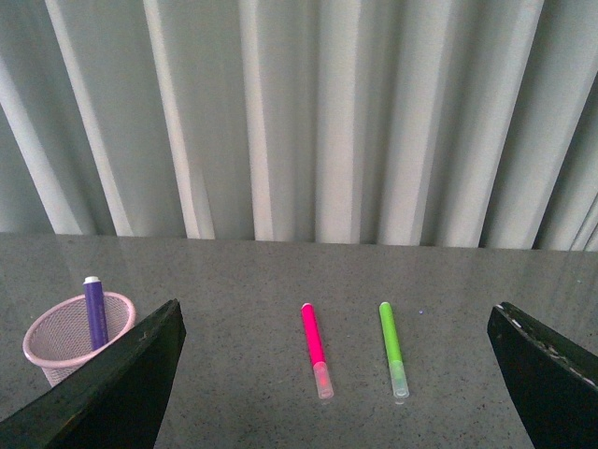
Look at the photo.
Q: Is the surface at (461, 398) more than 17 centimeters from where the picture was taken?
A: Yes
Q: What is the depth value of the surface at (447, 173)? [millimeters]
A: About 617 millimeters
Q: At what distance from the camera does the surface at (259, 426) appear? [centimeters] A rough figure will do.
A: About 36 centimeters
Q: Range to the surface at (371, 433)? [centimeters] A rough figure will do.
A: About 35 centimeters
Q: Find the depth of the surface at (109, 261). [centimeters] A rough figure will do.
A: About 61 centimeters
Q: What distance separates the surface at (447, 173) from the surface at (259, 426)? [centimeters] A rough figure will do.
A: About 48 centimeters
